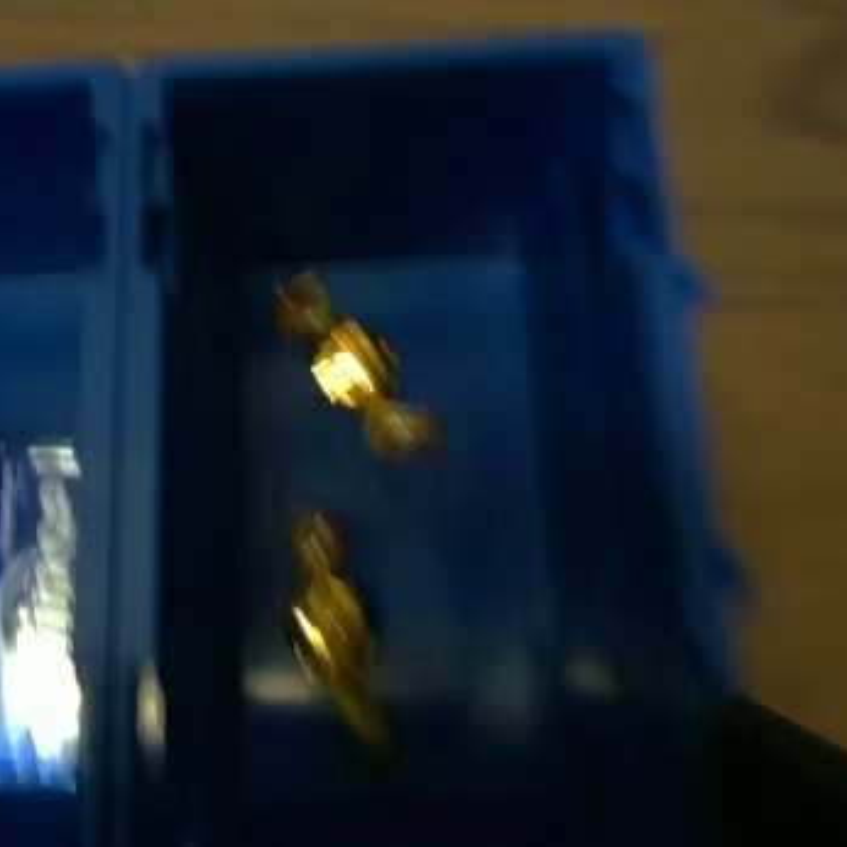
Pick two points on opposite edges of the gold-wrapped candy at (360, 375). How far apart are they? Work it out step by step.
Physical size ≈ 6.1 cm
Endpoints: (282, 287), (427, 449)
Size in the image = √((427 − 282)² + (449 − 287)²) = 217 px
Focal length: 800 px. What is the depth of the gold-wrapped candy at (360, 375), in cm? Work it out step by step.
Depth = focal length × physical size ÷ size in the image = 800 × 6.1 ÷ 217 = 22.5 cm
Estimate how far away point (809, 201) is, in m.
0.237
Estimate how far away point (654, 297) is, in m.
0.139
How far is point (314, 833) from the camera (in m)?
0.183
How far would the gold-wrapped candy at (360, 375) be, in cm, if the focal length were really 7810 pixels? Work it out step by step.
Depth = focal length × physical size ÷ size in the image = 7810 × 6.1 ÷ 217 = 219.5 cm
